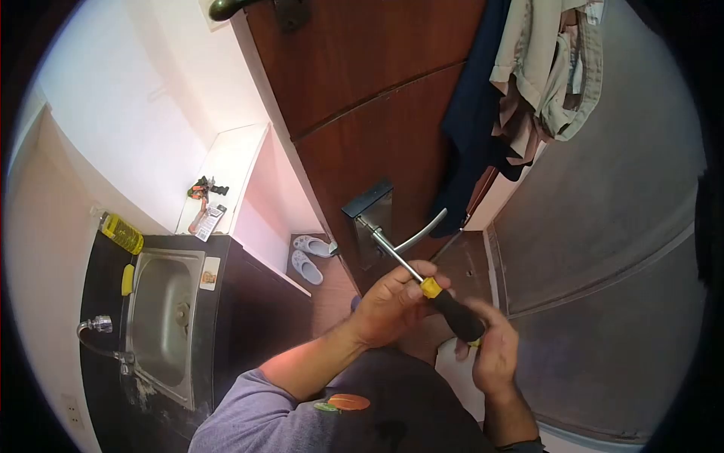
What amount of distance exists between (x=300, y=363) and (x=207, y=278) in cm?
35.7

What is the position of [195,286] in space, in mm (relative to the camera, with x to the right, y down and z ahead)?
(-413, 142, 466)

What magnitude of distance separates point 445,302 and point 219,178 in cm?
69.6

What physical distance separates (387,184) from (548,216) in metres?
0.896

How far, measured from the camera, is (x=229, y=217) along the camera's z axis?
0.541m

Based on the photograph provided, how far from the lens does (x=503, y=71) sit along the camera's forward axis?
206 millimetres

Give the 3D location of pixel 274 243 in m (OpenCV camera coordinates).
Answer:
(-0.457, 0.074, 1.187)

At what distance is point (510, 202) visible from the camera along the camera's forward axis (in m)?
1.037

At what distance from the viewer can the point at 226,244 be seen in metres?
0.515

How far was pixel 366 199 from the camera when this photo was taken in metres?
0.289

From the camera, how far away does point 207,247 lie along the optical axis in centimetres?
50.6

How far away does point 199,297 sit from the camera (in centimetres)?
45.3

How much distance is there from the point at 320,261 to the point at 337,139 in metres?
1.257

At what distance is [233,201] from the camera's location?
0.564 m

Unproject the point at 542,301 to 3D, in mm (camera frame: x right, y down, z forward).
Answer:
(821, 323, 770)

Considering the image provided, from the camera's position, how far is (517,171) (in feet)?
1.947
